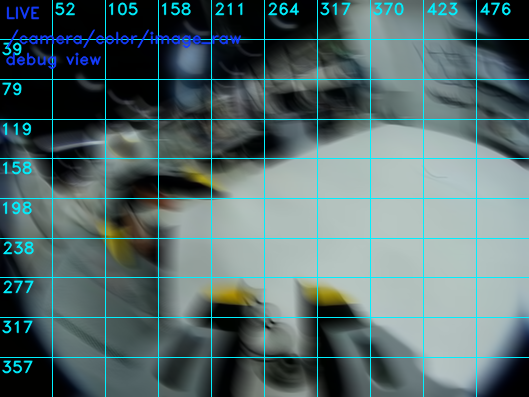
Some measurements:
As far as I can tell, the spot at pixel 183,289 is 22.4 centimetres from the camera.
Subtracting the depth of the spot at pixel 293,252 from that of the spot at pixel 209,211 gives 17.6 centimetres.
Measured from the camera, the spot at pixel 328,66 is 272.3 centimetres away.
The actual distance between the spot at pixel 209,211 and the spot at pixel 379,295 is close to 39.4 centimetres.
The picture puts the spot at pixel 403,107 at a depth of 142.0 centimetres.
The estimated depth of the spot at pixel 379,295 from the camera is 14.5 centimetres.
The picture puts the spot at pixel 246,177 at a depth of 54.0 centimetres.
